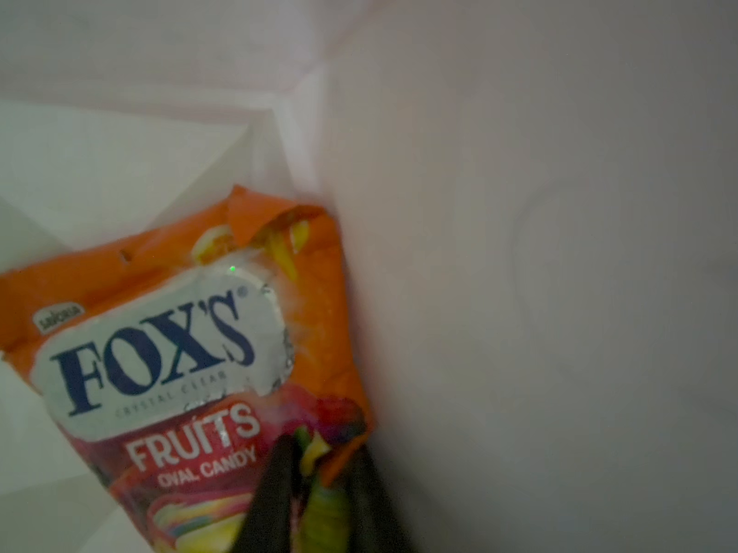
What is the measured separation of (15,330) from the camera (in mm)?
82

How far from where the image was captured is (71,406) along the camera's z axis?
0.08 metres

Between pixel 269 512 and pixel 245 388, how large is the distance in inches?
1.15

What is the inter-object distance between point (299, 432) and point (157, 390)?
1.61 inches

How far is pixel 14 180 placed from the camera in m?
0.07

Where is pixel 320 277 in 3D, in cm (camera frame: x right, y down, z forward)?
(-1.4, 0.0, 8.3)

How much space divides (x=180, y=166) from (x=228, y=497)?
89 mm

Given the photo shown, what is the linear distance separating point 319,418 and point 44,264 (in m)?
0.09

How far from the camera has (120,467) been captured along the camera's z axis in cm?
8.4

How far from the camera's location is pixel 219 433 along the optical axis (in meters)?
0.08

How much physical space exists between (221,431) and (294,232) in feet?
0.18

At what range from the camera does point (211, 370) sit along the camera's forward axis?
8.0 cm

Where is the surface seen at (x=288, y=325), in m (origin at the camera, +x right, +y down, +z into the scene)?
(-0.022, 0.012, 0.079)

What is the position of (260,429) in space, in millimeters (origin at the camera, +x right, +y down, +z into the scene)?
(-30, 39, 82)

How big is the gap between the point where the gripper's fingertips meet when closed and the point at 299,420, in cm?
2.1

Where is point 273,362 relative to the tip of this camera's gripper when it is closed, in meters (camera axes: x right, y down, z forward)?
(-0.014, -0.030, -0.013)

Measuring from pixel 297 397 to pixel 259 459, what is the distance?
0.071 ft

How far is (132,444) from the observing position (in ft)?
0.27

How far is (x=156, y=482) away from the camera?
0.09m

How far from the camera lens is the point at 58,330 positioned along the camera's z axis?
8.1 cm
